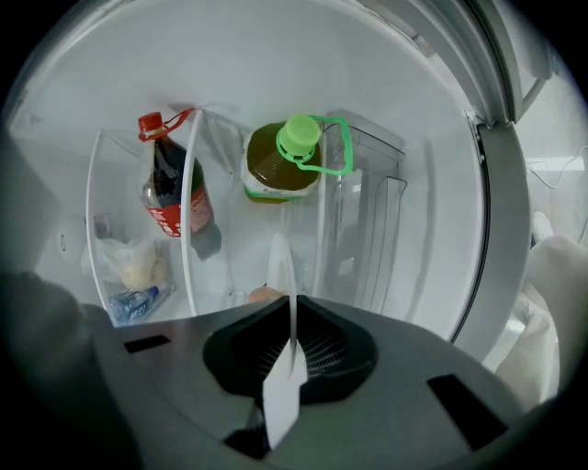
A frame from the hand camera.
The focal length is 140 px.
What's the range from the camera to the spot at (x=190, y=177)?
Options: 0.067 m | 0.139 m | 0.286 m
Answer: 0.139 m
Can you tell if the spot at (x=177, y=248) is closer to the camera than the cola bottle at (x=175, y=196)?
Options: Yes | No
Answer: No
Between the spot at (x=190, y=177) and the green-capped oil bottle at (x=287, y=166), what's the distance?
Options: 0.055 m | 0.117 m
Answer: 0.117 m
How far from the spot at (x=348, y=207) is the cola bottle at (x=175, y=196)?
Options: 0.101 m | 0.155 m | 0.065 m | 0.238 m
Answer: 0.238 m
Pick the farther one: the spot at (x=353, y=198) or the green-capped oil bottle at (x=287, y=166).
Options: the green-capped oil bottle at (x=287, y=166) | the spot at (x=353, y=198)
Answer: the spot at (x=353, y=198)
